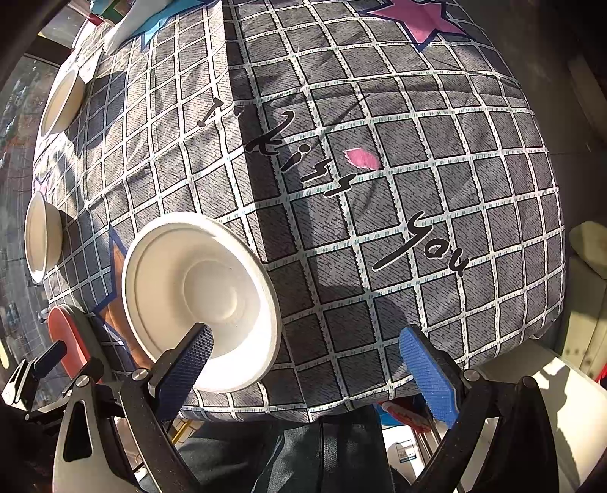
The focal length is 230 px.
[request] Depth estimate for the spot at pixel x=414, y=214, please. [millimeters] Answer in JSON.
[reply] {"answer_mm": 156}
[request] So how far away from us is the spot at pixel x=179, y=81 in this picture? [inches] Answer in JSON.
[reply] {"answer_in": 6.1}
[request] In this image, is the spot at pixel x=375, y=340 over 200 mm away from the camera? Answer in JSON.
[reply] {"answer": false}
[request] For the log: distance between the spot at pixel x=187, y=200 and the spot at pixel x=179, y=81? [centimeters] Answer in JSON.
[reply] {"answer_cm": 12.9}
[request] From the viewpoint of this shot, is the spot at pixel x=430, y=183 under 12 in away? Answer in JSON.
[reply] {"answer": true}
